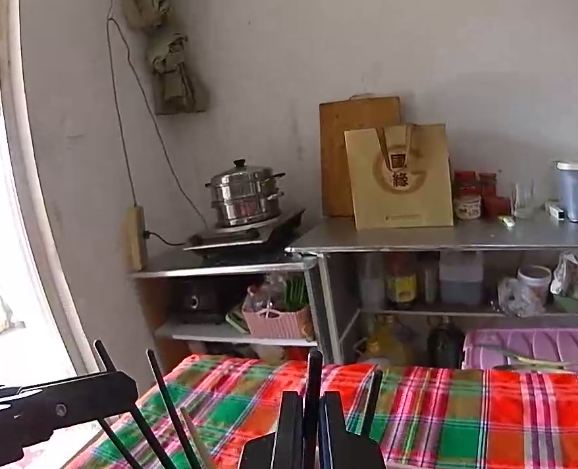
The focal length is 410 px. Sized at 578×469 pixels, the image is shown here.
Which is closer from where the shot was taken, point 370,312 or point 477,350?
point 477,350

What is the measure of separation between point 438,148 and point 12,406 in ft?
3.972

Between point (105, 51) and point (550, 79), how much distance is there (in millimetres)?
1613

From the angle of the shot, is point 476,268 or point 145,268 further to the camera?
point 145,268

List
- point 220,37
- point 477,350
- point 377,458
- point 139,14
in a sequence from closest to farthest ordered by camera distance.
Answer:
point 377,458 < point 477,350 < point 139,14 < point 220,37

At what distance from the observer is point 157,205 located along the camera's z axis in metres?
1.572

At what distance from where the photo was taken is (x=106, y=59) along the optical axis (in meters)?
1.333

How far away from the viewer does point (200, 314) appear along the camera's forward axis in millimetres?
1501

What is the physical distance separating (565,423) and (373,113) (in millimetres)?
1257

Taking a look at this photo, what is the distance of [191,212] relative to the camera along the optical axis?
68.83 inches

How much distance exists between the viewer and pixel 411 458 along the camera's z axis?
355 millimetres

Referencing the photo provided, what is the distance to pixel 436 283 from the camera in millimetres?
1376

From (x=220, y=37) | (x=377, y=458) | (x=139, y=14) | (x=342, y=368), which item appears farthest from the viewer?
(x=220, y=37)

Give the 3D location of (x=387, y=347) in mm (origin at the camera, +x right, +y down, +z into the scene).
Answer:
(375, 424, 1464)

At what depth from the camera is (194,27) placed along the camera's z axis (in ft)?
5.276

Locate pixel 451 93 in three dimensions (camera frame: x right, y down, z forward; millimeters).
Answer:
(570, -526, 1316)

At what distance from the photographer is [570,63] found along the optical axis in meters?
1.096

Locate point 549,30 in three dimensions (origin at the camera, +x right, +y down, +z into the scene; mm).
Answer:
(900, -782, 1097)

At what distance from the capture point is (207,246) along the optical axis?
131.3 centimetres

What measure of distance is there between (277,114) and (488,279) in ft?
3.366

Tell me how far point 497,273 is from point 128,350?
4.598ft

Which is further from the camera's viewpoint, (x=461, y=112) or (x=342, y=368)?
(x=461, y=112)

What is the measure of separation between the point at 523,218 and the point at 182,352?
4.562 ft
